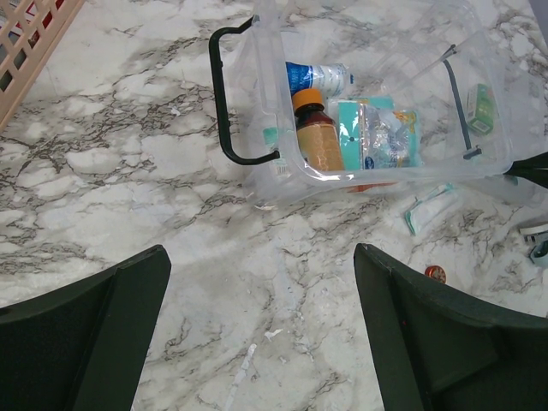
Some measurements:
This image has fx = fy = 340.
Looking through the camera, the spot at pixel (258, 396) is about 290 mm away.
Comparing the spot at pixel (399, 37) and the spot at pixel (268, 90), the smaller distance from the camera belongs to the spot at pixel (268, 90).
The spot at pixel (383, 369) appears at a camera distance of 113 mm.
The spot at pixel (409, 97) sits 425 mm from the camera.
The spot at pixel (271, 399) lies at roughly 293 mm from the camera.
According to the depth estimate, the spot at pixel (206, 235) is 300 mm from the camera.
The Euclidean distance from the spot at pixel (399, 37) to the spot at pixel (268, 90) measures 317 mm.
